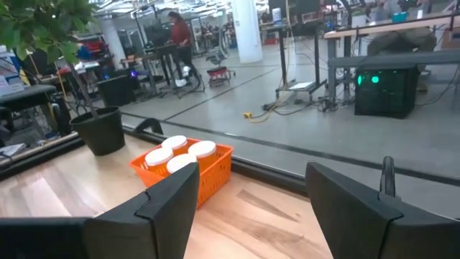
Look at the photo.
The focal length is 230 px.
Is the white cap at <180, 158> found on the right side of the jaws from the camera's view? no
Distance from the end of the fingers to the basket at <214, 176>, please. approx. 25.5 centimetres
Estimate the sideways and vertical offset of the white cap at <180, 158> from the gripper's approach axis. 8.8 centimetres to the left / 10.9 centimetres down
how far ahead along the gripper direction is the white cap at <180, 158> approx. 22.3 centimetres
